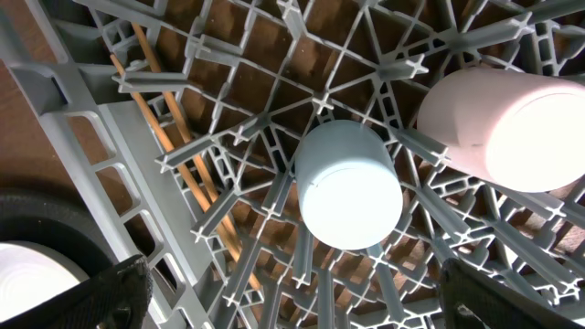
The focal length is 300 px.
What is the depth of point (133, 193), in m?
0.22
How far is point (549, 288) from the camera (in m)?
0.27
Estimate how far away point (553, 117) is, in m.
0.14
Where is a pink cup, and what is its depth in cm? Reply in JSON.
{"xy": [507, 123], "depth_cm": 14.6}
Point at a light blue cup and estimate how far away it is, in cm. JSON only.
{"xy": [352, 186], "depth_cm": 16.2}
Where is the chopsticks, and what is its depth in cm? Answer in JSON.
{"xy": [159, 130], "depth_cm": 25.5}
